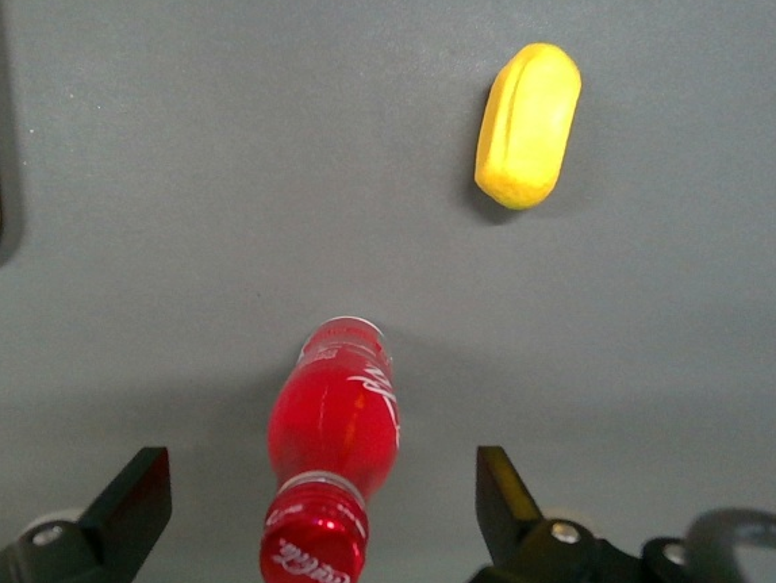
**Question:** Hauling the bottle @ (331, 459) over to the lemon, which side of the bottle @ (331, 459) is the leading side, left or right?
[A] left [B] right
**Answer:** [B] right

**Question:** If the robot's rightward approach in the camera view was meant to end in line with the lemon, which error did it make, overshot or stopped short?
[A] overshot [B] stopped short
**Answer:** [B] stopped short

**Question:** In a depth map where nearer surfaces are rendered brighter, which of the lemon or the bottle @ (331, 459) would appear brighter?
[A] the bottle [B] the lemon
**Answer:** [A] the bottle

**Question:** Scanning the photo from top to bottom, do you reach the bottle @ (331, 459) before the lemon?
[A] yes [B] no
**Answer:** [B] no

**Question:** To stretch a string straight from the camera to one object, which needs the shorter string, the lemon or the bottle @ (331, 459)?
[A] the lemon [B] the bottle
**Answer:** [B] the bottle

